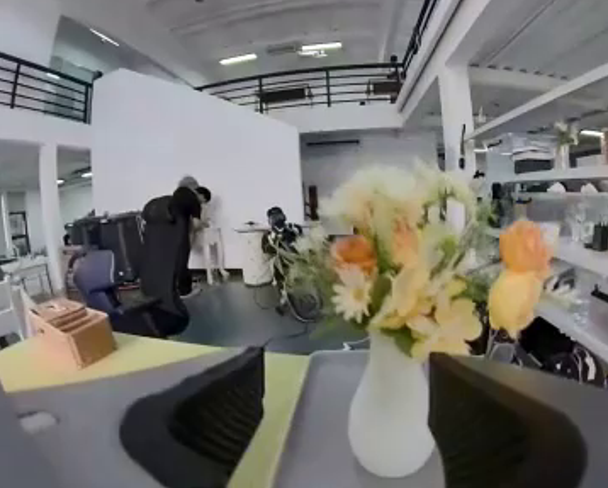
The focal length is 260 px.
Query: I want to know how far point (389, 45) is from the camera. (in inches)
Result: I'd say 197.1 inches.
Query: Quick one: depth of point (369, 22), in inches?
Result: It's about 202.1 inches away.
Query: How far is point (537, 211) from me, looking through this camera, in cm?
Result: 124.4 centimetres or so.
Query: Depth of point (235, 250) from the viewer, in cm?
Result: 354.7 centimetres.
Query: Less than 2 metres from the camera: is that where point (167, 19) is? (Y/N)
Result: N
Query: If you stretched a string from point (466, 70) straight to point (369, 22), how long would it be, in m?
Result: Looks like 5.080 metres.
